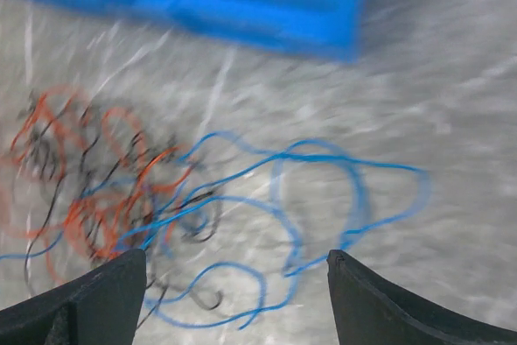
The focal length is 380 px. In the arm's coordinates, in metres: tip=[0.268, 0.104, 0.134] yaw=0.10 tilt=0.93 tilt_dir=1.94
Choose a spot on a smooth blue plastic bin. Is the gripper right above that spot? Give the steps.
Smooth blue plastic bin: pixel (292, 26)
Going straight down, the gripper lands at: (302, 236)
Error right in the image: about 0.009 m, ignoring height (the point only appears left of the landing spot because of the viewpoint)
Error up in the image: about 0.119 m
Image right, in the arm's axes = (cos(yaw), sin(yaw)) = (cos(0.10), sin(0.10)) = (0.995, 0.100)
Image up, in the arm's axes = (-sin(yaw), cos(yaw)) = (-0.100, 0.995)
Move = error right * image right + error up * image up = 0.009 * (0.995, 0.100) + 0.119 * (-0.100, 0.995) = (-0.003, 0.119) m
Target = tip + move = (0.268, 0.104) + (-0.003, 0.119) = (0.265, 0.223) m
Length of the move = sqrt((-0.003)^2 + 0.119^2) = 0.119 m
Lined up (within 0.02 m)? 0.119 >= 0.02, so no
